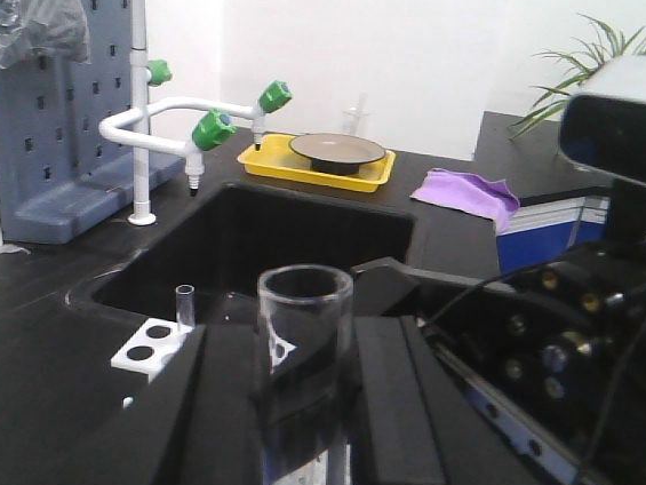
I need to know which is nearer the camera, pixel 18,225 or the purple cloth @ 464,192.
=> pixel 18,225
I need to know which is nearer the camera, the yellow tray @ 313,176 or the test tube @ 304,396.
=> test tube
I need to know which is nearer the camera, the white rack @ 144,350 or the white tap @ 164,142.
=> white rack
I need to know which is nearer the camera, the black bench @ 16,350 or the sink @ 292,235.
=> black bench
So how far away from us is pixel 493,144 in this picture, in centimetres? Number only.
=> 162.6
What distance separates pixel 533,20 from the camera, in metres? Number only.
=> 2.144
